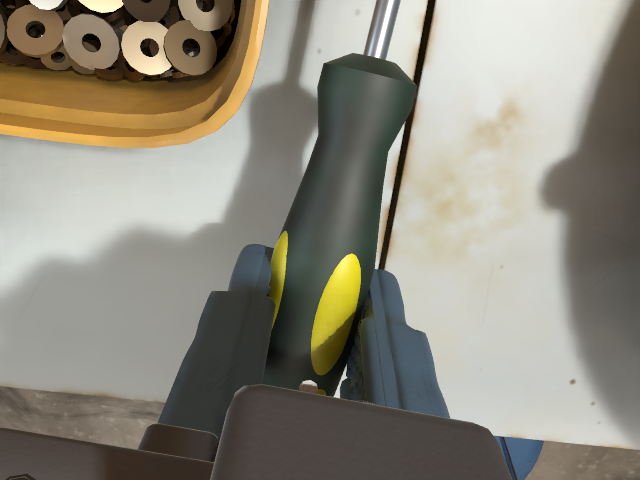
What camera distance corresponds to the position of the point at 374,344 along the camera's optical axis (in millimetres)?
118

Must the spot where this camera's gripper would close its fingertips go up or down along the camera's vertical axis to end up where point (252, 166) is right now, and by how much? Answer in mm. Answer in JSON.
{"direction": "up", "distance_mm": 48}

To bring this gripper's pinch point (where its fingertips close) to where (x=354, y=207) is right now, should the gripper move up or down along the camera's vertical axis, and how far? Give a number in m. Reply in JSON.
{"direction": "up", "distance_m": 0.026}

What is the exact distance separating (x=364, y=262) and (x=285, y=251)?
22 mm

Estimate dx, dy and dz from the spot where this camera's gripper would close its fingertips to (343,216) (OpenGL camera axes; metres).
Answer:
(0.009, 0.023, 0.032)

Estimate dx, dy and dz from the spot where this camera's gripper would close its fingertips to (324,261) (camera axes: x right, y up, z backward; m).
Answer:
(0.004, 0.012, 0.030)

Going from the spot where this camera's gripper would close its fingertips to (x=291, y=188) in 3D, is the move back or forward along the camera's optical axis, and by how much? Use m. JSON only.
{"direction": "forward", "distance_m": 0.045}

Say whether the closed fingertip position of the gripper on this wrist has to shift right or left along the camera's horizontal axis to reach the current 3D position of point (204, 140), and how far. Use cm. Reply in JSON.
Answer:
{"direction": "left", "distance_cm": 4.4}

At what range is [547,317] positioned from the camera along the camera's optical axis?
22.5 cm

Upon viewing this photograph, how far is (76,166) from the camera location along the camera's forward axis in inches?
7.82

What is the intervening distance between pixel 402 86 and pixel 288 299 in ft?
0.21

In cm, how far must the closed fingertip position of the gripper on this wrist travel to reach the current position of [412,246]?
7.1

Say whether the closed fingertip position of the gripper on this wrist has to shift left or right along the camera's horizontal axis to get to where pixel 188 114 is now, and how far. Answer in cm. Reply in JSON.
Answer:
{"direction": "left", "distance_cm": 3.5}

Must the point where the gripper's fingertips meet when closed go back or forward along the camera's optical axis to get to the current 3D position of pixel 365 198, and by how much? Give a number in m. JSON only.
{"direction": "back", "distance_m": 0.031}

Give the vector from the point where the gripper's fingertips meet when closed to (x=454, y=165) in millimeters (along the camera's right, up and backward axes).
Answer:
(58, 48, -43)

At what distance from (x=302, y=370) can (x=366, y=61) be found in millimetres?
85

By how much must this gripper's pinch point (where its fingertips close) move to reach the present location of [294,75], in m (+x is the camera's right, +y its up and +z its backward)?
(-0.007, 0.081, -0.030)

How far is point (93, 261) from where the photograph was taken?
0.21 m

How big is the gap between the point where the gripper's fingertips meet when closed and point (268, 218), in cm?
6.0

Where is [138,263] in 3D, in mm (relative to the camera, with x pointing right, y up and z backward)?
(-81, -10, -214)
